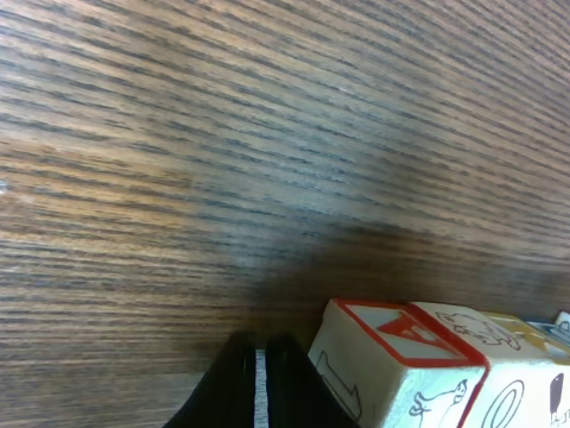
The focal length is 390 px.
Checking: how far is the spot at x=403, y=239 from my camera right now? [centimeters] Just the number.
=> 11.6
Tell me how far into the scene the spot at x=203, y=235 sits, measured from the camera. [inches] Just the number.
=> 3.4
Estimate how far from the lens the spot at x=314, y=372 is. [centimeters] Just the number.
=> 7.1
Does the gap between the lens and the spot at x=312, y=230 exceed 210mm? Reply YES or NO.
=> NO
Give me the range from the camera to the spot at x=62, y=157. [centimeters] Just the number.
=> 6.9
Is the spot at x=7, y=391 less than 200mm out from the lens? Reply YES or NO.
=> YES
